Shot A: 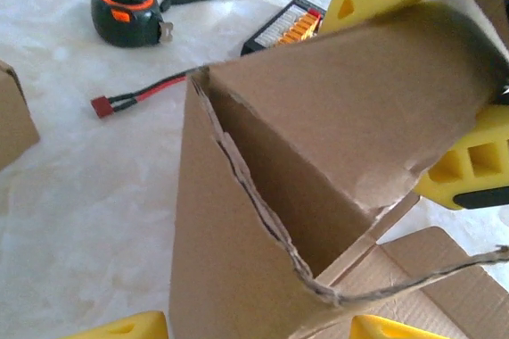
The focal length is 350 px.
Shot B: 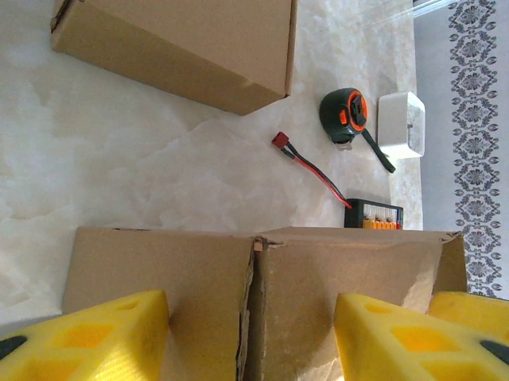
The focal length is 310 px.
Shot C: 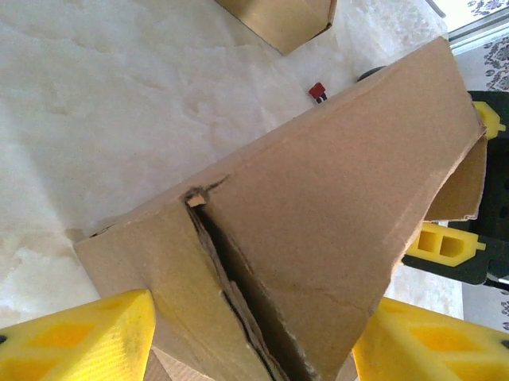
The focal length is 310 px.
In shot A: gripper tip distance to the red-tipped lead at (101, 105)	218mm
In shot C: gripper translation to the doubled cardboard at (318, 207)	16mm to the right / 37mm up / 4mm back
